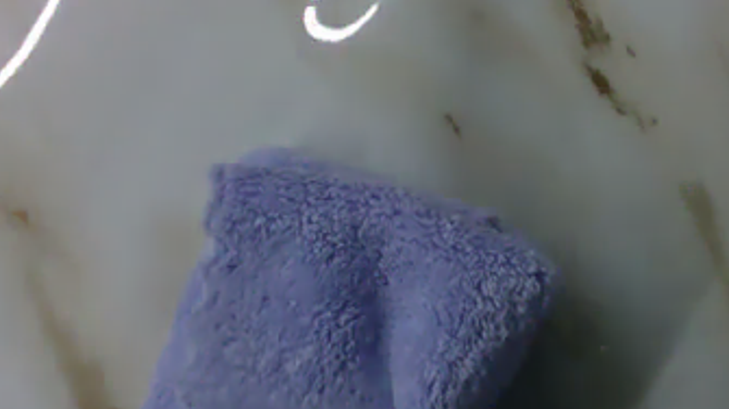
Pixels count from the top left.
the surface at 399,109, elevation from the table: 0.000 m
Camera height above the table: 0.237 m
